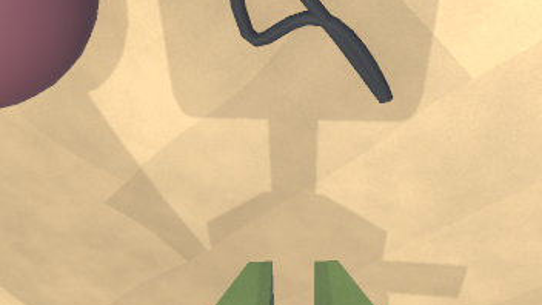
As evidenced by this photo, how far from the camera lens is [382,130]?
183mm

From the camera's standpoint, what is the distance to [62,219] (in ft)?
0.872

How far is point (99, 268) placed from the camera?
291mm

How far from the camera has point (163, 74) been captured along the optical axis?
0.620 ft

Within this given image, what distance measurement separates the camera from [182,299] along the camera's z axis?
0.963 feet

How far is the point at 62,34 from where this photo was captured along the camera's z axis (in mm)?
131

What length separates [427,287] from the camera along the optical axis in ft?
0.778

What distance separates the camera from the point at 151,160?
0.221 m

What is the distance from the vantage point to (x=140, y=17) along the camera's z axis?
175 mm

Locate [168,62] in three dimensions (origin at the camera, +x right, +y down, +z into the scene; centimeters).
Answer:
(-3.4, -3.0, 18.5)
